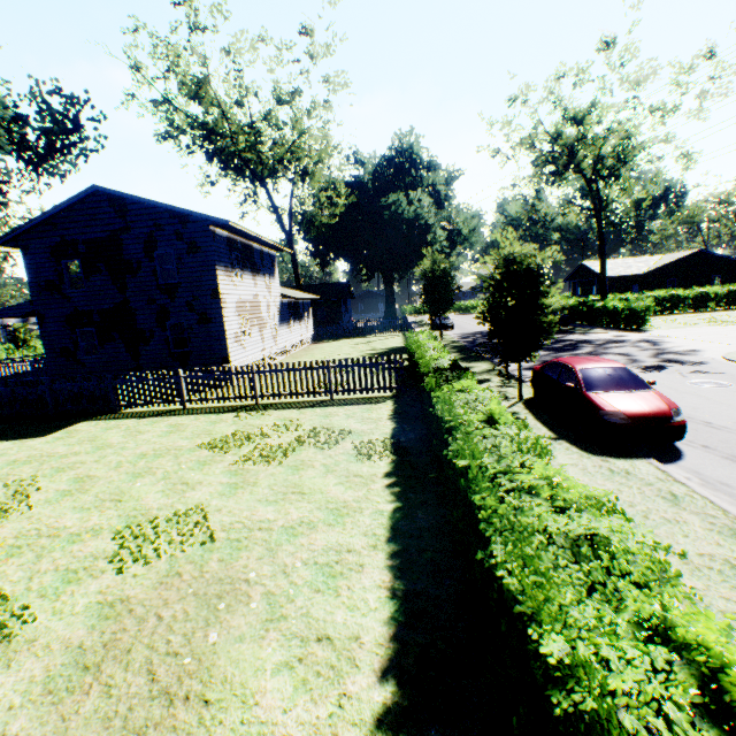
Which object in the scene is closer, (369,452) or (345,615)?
(345,615)

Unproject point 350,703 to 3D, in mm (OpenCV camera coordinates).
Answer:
(-171, 3210, 3523)

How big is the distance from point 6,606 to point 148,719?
129 inches

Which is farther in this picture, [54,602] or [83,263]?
[83,263]

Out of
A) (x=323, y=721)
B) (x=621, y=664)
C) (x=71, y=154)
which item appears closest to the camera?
(x=621, y=664)

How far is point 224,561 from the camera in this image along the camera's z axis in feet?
18.6

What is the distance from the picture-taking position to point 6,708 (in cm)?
374

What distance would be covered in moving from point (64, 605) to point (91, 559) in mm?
1017

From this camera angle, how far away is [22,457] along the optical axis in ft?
36.6

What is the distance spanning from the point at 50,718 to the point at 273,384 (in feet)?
39.0

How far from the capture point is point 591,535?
10.7 ft

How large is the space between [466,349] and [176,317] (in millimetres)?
17602

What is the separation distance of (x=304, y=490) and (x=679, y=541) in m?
6.24

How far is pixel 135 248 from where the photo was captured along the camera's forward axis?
60.7 feet

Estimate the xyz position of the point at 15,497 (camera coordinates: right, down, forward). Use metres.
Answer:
(-8.01, 2.94, 8.37)

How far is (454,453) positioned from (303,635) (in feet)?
9.48

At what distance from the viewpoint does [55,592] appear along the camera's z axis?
532 cm

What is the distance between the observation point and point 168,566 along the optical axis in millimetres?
5684

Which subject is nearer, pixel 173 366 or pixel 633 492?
pixel 633 492

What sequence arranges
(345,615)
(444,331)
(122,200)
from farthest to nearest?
(444,331) → (122,200) → (345,615)

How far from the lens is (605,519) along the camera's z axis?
306 centimetres

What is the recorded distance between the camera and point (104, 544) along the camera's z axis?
6.39m

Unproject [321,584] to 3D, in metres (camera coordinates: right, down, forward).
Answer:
(-0.64, 2.98, 5.05)
